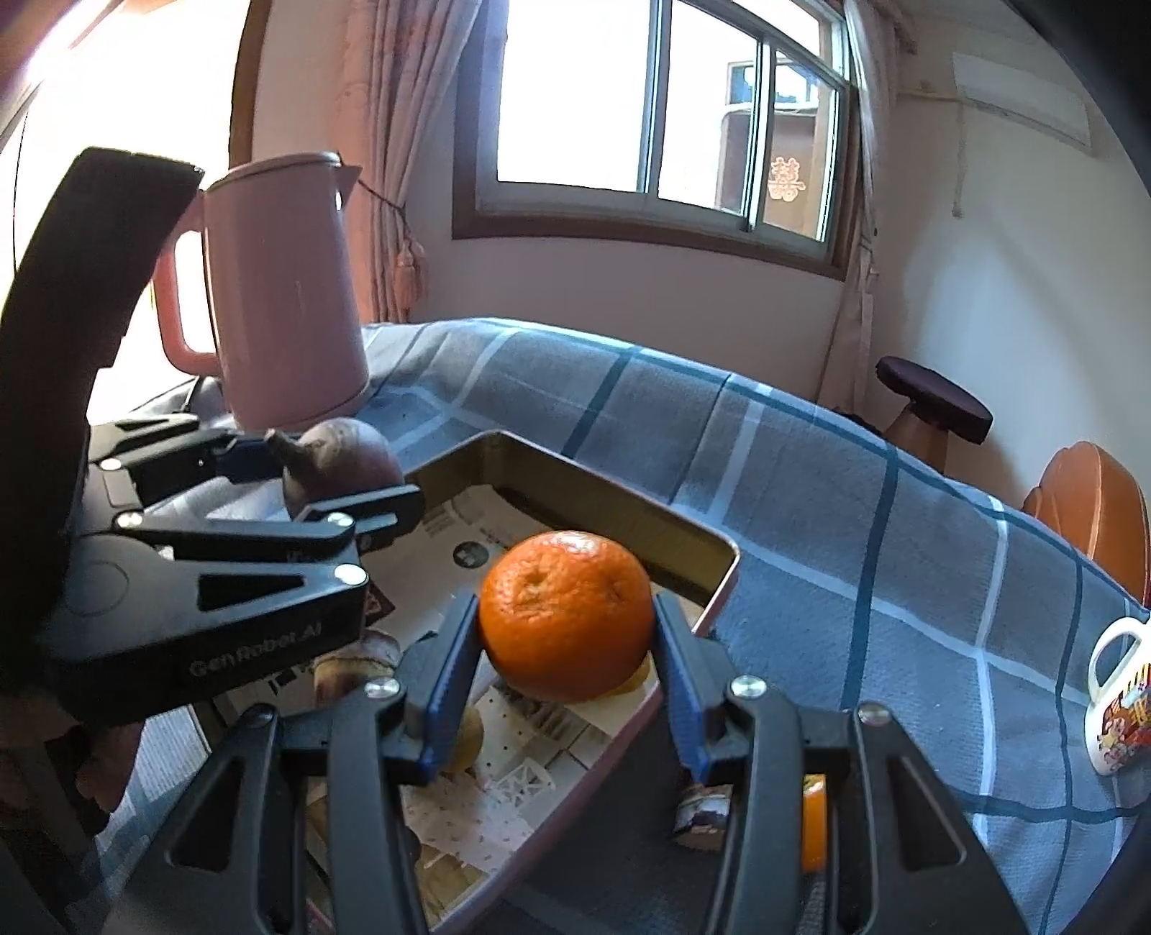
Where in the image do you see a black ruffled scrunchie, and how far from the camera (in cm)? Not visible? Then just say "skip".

skip

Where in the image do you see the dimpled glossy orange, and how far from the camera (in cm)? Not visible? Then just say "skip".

567,616, 10cm

